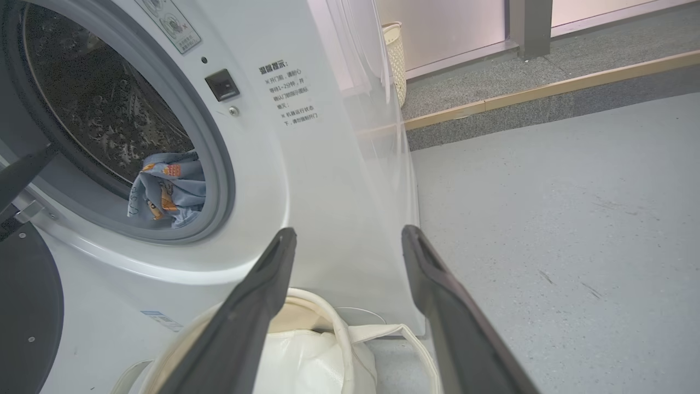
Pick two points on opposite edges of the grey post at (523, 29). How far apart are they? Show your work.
Real span ≈ 12.7 cm
Endpoints: (509, 29), (550, 29)
Apparent span = 550 - 509 = 41 px
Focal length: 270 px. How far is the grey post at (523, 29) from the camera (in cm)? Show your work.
Distance = focal length × real span / apparent span = 270 × 12.7 / 41 = 83.6 cm
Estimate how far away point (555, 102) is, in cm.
77.1
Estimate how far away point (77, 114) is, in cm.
45.9
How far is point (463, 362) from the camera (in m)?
0.06
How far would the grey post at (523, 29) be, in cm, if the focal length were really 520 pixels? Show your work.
Distance = focal length × real span / apparent span = 520 × 12.7 / 41 = 161.1 cm
